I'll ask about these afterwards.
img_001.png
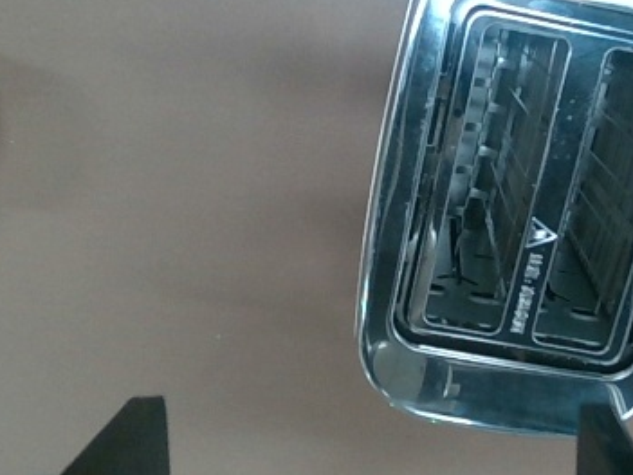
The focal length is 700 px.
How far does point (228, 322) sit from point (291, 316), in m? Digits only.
0.048
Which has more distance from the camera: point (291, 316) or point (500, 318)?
point (291, 316)
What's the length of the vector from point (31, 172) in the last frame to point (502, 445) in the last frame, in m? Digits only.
0.409
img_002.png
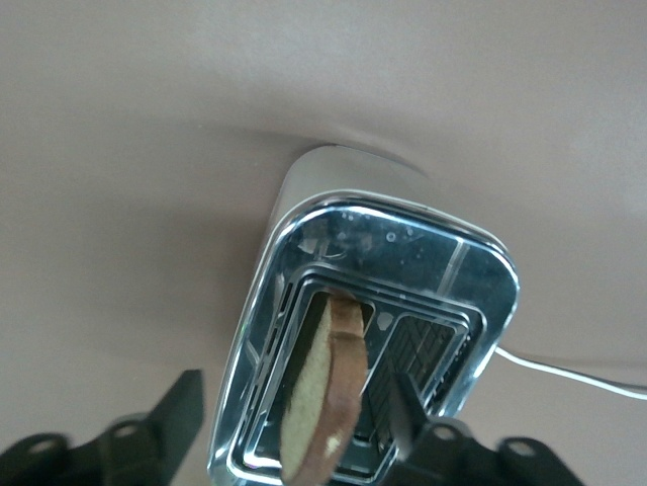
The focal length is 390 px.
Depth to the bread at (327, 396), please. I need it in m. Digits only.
0.176
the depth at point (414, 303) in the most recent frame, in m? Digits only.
0.220
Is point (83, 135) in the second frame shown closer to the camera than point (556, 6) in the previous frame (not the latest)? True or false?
False.
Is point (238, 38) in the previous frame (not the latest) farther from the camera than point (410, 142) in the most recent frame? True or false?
True.
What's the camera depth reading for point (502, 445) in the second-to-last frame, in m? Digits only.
0.557
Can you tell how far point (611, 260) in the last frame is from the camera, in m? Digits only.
0.423
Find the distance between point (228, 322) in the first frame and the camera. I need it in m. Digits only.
0.550
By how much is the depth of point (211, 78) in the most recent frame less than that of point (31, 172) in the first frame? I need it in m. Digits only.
0.191
